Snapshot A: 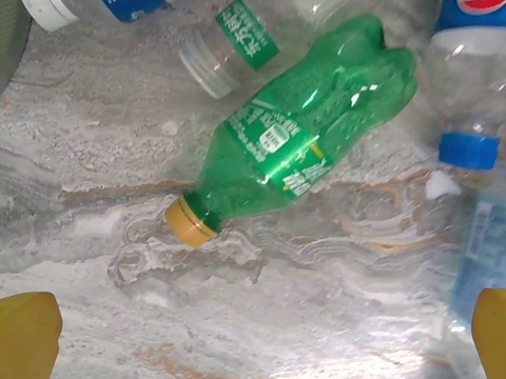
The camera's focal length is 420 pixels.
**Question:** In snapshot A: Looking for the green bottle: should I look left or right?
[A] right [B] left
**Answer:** [A]

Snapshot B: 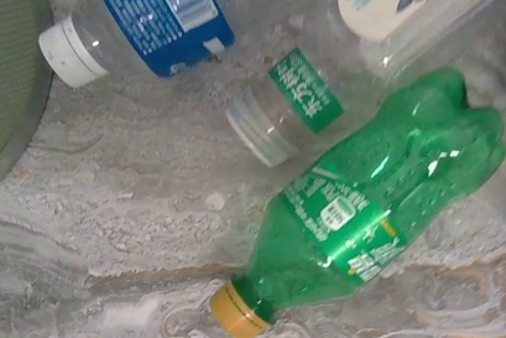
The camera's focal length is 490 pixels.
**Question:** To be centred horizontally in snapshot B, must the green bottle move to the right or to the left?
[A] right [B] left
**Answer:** [B]

